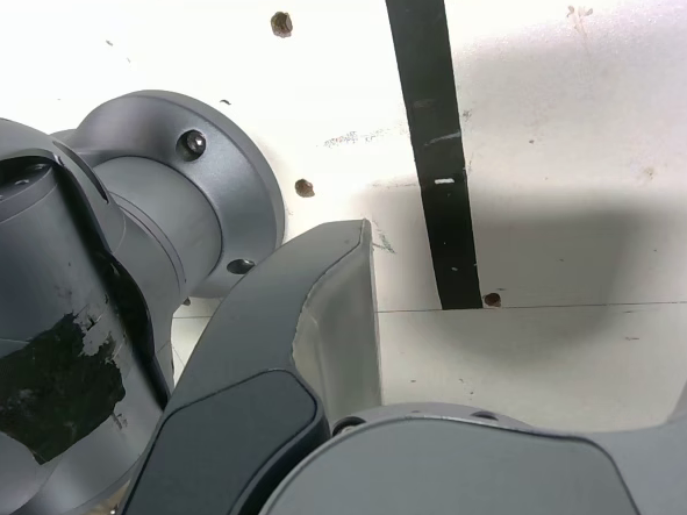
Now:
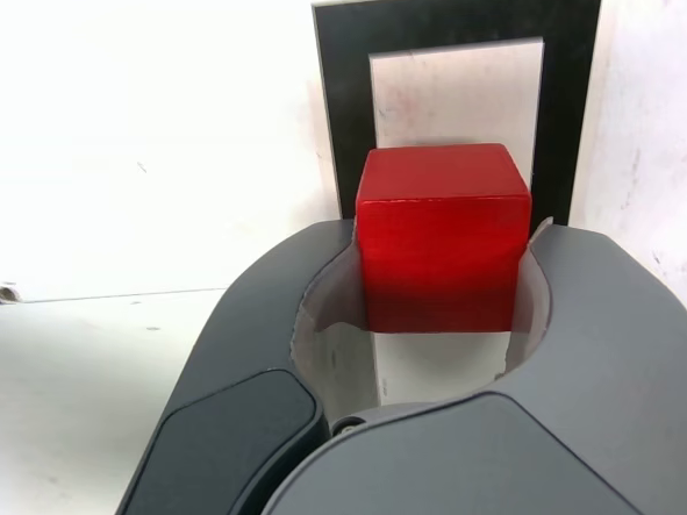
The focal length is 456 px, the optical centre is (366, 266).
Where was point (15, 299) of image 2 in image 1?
[497, 304]
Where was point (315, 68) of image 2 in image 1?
out of view
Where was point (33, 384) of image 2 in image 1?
[468, 383]
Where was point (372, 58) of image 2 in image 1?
out of view
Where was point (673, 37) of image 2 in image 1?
out of view
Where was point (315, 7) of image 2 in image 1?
out of view
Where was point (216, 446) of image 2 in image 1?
on the gripper
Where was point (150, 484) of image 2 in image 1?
on the gripper
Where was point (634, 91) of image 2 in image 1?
out of view
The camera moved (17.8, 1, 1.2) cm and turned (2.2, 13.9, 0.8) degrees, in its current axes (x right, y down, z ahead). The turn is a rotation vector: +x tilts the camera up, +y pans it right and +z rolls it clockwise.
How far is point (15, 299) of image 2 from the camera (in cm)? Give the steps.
In image 1: (497, 304)
Lens distortion: small
Without the rotation = (497, 304) rotated by (-2.2, -13.9, -0.8) degrees = (384, 319)
Parallax in x = 384 - 15 = 369 px
Pixels from centre = 384 - 366 = 18 px
Depth = (focal length * move right - pixels from centre * move ahead) / parallax = (456 * 17.8 - 18 * 1.2) / 369 = (8116.8 - 21.6) / 369 = 8095.2 / 369 = 21.9 cm
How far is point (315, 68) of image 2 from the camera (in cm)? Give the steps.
In image 1: out of view, so can't triangulate
Depth ~ 16.4 cm
